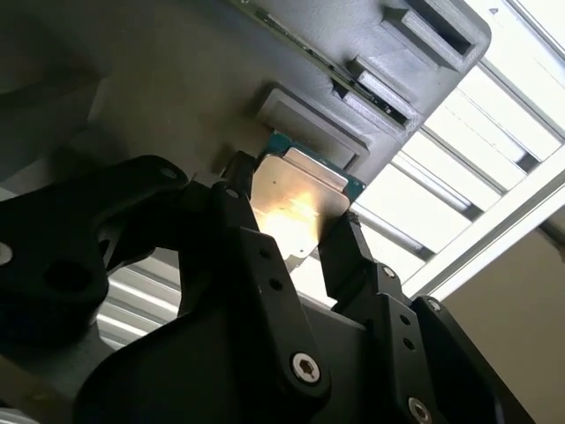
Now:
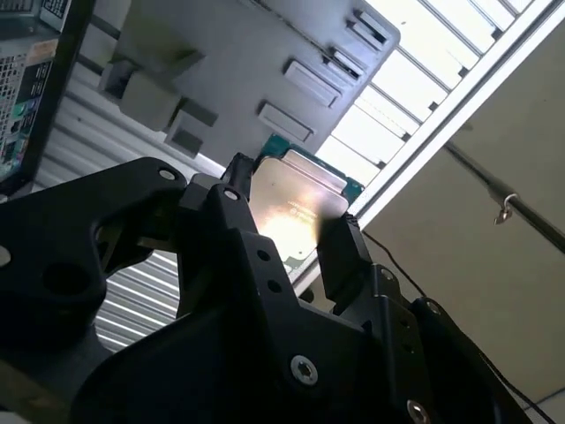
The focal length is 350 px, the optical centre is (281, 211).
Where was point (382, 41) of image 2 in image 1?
[460, 46]
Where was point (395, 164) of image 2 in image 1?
[453, 255]
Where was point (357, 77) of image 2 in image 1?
[402, 122]
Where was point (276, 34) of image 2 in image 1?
[240, 34]
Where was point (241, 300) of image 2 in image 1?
on the gripper
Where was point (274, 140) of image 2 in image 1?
moved
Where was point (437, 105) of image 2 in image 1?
[537, 163]
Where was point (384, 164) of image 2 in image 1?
[434, 254]
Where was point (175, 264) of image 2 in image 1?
hidden
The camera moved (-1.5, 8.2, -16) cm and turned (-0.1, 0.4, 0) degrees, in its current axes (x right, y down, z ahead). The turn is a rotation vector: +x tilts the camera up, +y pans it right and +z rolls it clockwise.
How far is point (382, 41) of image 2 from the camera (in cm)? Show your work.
Same point in image 1: (460, 46)
Lens distortion: small
Without the rotation = (460, 46) rotated by (0.1, -0.4, 0) degrees = (457, 46)
Disparity in x = 457 - 382 = 75 px
Pixels from centre = 457 - 281 = 176 px
Depth = (focal length * move right - pixels from centre * move ahead) / disparity = (350 * (-1.5) - 176 * (-16)) / 75 = (-525 - (-2816)) / 75 = 2291 / 75 = 30.5 cm
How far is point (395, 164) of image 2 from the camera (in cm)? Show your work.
Same point in image 1: (453, 255)
Lens distortion: small
Without the rotation = (453, 255) rotated by (0.1, -0.4, 0) degrees = (450, 254)
Disparity in y = 254 - 164 = 90 px
Pixels from centre = 254 - 211 = 43 px
Depth = (focal length * move down - pixels from centre * move ahead) / disparity = (350 * 8.2 - 43 * (-16)) / 90 = (2870 - (-688)) / 90 = 3558 / 90 = 39.5 cm
